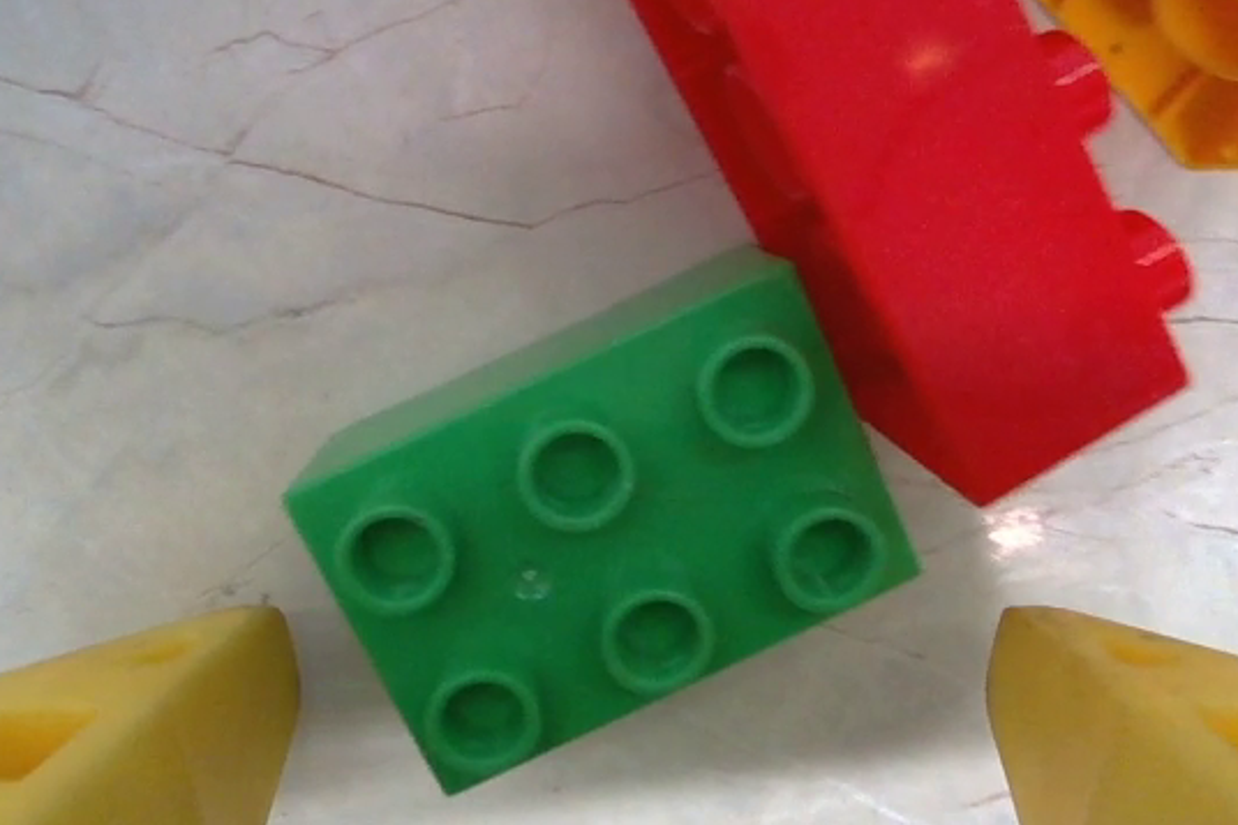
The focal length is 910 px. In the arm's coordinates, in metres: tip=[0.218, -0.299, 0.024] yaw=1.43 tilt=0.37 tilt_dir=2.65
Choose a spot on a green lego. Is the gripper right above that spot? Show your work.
Green lego: at (560, 537)
Going straight down, the gripper lands at: (643, 658)
Offset right in the picture ≈ -0.009 m
Offset up in the picture ≈ 0.018 m
Picture right, in the arm's axes = (cos(yaw), sin(yaw)) = (cos(1.43), sin(1.43)) = (0.140, 0.990)
Picture up, in the arm's axes = (-sin(yaw), cos(yaw)) = (-0.990, 0.140)
Move = offset right × picture right + offset up × picture up = -0.009 × (0.140, 0.990) + 0.018 × (-0.990, 0.140) = (-0.019, -0.006) m
Target = tip + move = (0.218, -0.299) + (-0.019, -0.006) = (0.199, -0.305) m
Length of the move = √((-0.019)² + (-0.006)²) = 0.01992 m
Lined up (within 0.02 m)? 0.01992 < 0.02, so yes
